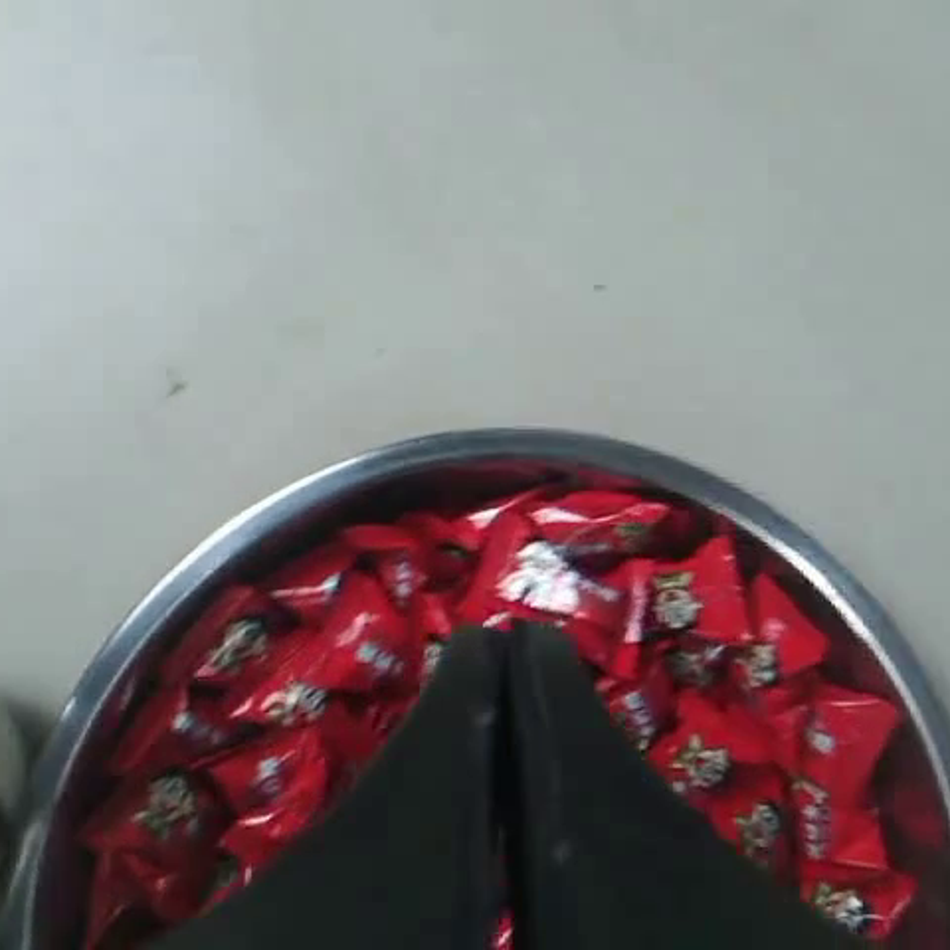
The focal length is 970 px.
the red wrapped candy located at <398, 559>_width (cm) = 2.1
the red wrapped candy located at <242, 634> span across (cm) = 2.7
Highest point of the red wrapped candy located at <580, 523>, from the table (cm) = 3.7
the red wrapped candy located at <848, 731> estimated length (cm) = 2.7
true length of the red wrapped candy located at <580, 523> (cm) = 3.3
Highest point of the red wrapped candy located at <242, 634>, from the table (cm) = 2.8
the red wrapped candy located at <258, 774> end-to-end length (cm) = 2.9
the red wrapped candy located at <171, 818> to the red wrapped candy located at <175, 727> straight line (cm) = 2.2
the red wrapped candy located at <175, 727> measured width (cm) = 1.8
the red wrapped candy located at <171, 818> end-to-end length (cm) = 3.0
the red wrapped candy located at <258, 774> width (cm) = 1.5
